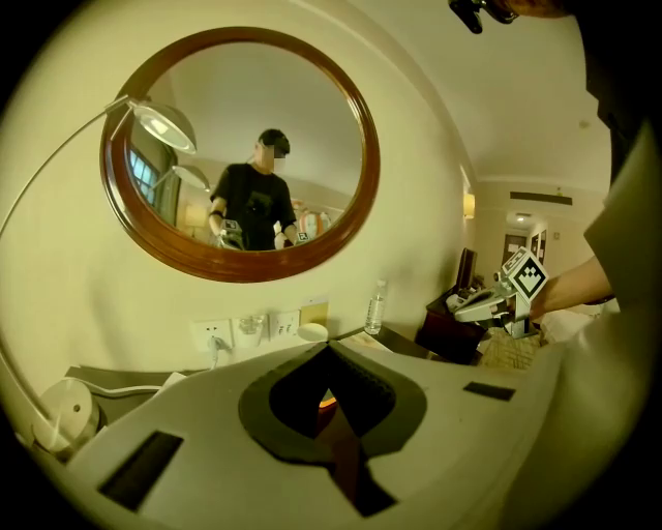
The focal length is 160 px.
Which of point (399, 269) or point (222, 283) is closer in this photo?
point (222, 283)

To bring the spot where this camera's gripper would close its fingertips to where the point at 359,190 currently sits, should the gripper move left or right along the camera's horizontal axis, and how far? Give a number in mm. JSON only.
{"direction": "right", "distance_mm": 99}

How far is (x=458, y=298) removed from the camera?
0.979 m

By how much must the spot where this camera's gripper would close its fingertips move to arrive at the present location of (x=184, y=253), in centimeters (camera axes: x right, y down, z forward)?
(-28.2, -7.2, 13.0)

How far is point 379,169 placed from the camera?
1.711 ft

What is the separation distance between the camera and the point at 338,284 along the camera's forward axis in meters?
0.518

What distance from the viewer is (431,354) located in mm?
454

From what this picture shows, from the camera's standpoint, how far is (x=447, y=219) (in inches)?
46.27

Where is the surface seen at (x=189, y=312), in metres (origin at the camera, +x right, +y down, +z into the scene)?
(-0.309, 0.111, 0.277)

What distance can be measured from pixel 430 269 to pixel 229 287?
1.229 meters

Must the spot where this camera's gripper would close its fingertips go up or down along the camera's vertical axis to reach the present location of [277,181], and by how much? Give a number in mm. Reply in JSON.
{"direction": "up", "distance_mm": 250}

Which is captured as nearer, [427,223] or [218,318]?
[218,318]

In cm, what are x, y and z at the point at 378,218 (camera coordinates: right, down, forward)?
(19.9, -17.1, 58.3)

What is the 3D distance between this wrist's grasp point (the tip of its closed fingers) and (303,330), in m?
0.323

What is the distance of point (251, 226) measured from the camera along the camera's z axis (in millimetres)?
330

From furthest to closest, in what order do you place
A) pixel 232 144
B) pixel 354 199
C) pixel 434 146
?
pixel 434 146 → pixel 354 199 → pixel 232 144

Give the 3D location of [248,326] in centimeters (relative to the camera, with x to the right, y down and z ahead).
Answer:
(-17.2, 14.1, 31.0)

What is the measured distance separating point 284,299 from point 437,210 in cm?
118.4

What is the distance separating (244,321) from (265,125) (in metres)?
0.467

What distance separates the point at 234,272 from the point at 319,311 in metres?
0.284

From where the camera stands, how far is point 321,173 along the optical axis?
40.7 cm

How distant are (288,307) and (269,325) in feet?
0.229

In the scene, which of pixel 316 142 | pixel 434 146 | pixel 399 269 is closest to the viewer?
pixel 316 142

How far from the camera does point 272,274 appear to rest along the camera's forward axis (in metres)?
0.356

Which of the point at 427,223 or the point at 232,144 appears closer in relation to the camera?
the point at 232,144

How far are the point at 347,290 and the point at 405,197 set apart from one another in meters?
0.545

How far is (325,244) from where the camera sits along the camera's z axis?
431 mm
